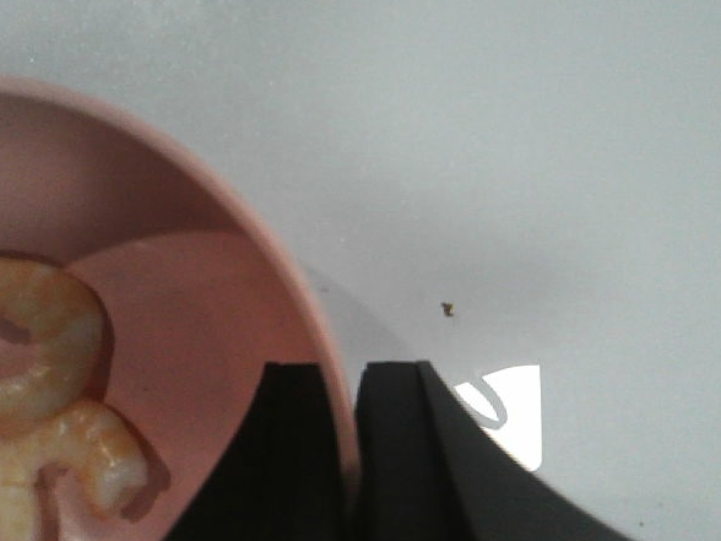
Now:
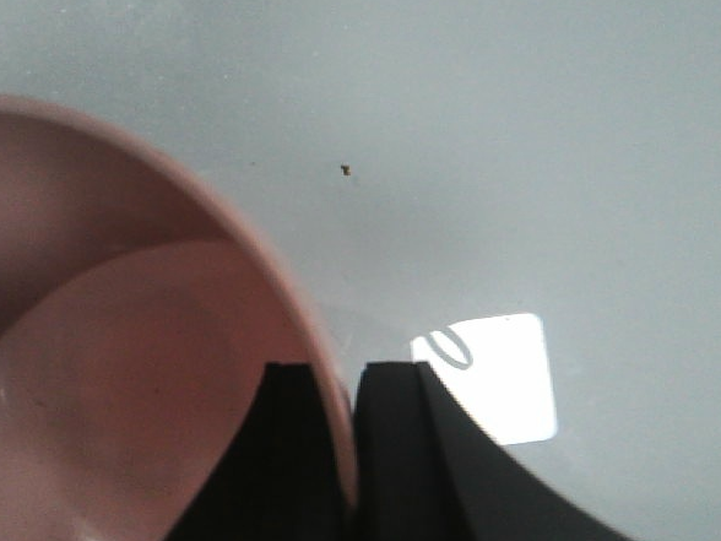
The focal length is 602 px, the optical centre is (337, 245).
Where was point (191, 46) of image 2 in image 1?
[251, 124]
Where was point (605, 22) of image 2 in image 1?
out of view
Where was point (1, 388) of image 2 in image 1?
out of view
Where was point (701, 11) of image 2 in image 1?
out of view
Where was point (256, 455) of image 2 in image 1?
on the gripper
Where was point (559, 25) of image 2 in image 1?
out of view
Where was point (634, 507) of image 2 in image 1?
out of view
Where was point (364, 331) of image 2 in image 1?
hidden
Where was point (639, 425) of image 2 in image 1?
out of view
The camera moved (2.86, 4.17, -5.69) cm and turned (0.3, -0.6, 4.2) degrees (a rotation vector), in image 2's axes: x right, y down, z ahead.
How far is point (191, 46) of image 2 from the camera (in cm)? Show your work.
In image 1: (251, 124)
Lens distortion: small
With the camera's turn undone = (251, 124) rotated by (-0.3, 0.6, -4.2) degrees = (249, 134)
Shift in y = 134 − 46 = 88 px
Pixels from centre = 134 − 245 = -111 px
Depth = (focal length × move down − pixels from centre × move ahead) / shift = (602 × 4.17 − (-111) × (-5.69)) / 88 = (2510.34 − 631.59) / 88 = 1878.75 / 88 = 21.3 cm
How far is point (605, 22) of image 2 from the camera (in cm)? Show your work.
In image 1: out of view, so can't triangulate
Estimated depth ≈ 21.8 cm
